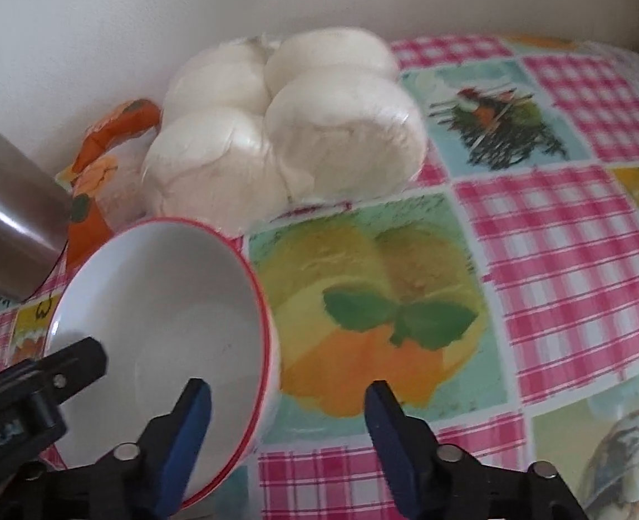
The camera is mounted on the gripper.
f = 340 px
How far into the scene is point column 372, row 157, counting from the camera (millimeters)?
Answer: Looks like 152 mm.
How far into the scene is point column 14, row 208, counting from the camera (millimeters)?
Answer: Looks like 191 mm.
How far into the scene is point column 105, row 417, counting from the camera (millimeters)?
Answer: Looks like 126 mm.
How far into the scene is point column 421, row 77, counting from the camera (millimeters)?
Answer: Looks like 236 mm.
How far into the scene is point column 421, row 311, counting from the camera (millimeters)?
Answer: Looks like 152 mm.
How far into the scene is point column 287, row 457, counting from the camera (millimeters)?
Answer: Looks like 134 mm.
